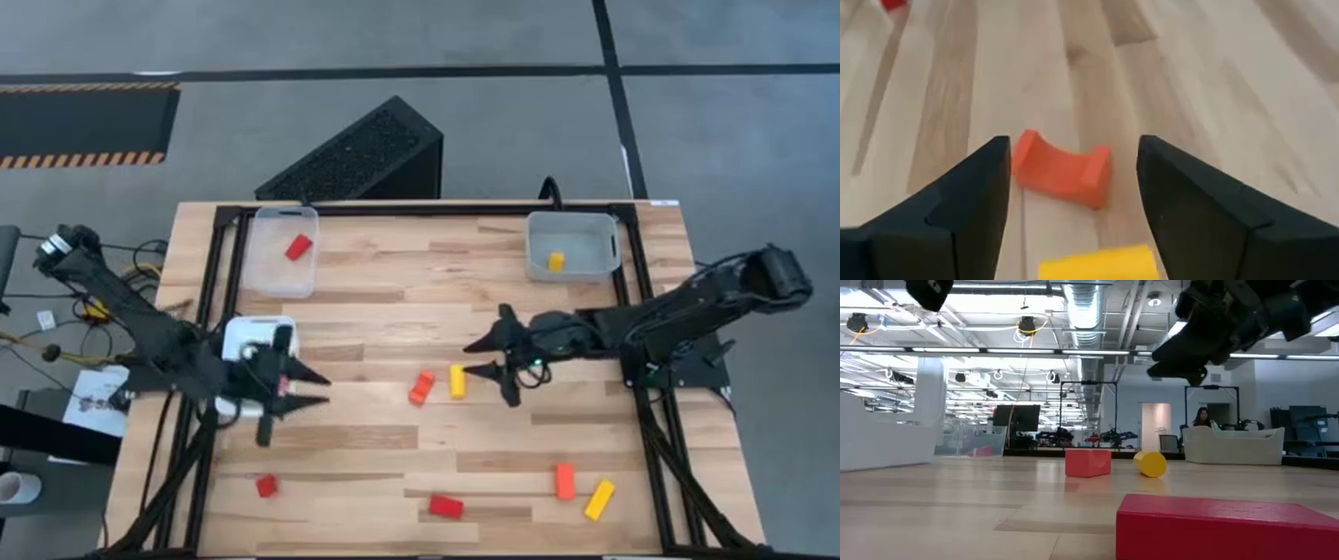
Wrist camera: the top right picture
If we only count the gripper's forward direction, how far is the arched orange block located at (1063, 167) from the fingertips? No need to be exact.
About 12 cm
